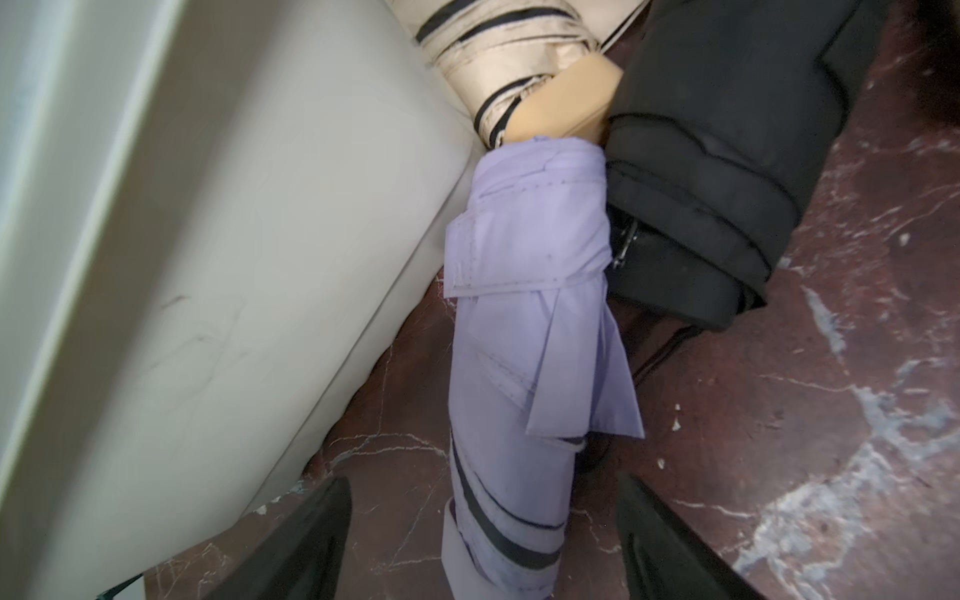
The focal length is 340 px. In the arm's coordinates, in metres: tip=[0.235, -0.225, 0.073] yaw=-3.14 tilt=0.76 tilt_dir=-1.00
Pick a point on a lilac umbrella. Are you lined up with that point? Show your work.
Lilac umbrella: at (524, 311)
Spot straight below the gripper: (498, 474)
Error right in the image ≈ 0.012 m
Error up in the image ≈ 0.047 m
Image right, in the arm's axes = (cos(yaw), sin(yaw)) = (cos(-3.14), sin(-3.14)) = (-1.000, -0.002)
Image up, in the arm's axes = (-sin(yaw), cos(yaw)) = (0.002, -1.000)
Move = error right × image right + error up × image up = 0.012 × (-1.000, -0.002) + 0.047 × (0.002, -1.000) = (-0.012, -0.047) m
Goal = tip + move = (0.235, -0.225) + (-0.012, -0.047) = (0.223, -0.272) m
Length of the move = √((-0.012)² + (-0.047)²) = 0.049 m
Lined up (within 0.02 m)? 0.049 ≥ 0.02, so no
